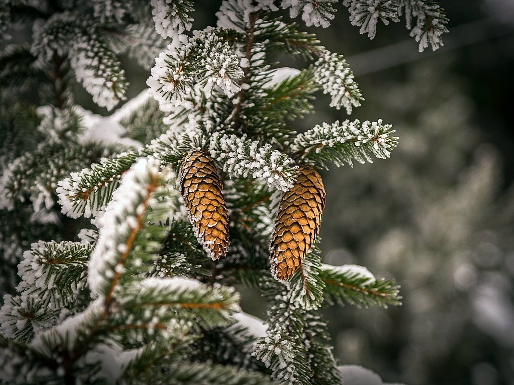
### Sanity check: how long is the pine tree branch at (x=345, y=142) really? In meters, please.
0.085 m.

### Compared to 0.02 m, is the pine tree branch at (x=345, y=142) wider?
Yes.

